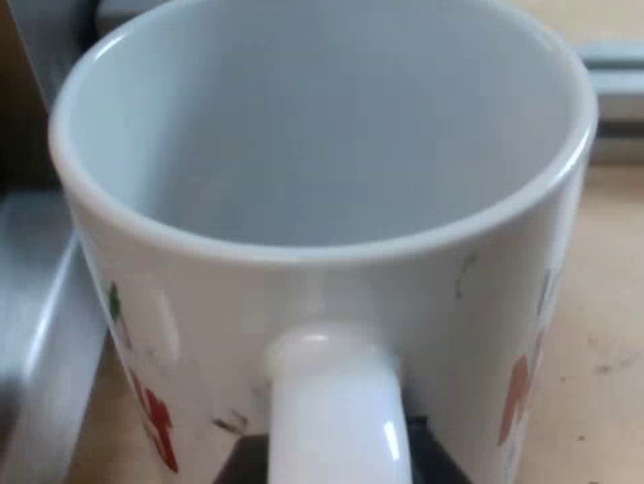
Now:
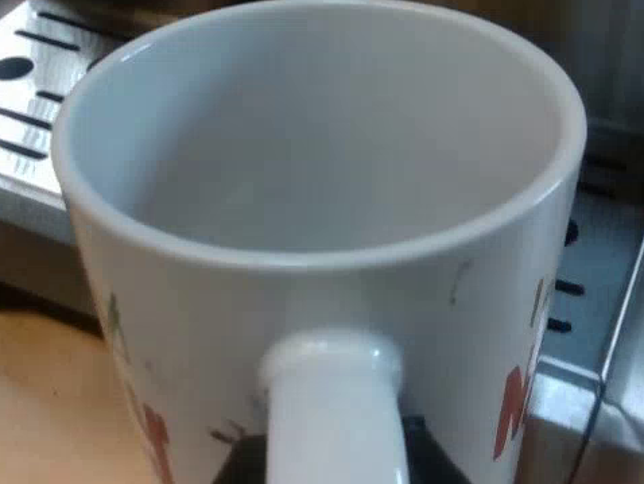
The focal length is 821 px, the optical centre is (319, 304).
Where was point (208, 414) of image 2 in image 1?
moved
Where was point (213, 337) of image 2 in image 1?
moved
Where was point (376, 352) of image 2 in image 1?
moved
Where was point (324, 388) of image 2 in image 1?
moved
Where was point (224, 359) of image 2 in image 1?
moved
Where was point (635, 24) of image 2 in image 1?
out of view
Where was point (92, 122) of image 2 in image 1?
moved
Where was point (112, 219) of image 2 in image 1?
moved
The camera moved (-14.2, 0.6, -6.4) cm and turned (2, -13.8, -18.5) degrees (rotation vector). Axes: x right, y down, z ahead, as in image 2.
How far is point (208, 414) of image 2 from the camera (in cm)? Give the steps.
In image 1: it moved, so can't triangulate
Depth ~ 12.7 cm
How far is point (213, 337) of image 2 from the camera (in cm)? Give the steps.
In image 1: it moved, so can't triangulate
Depth ~ 11.4 cm
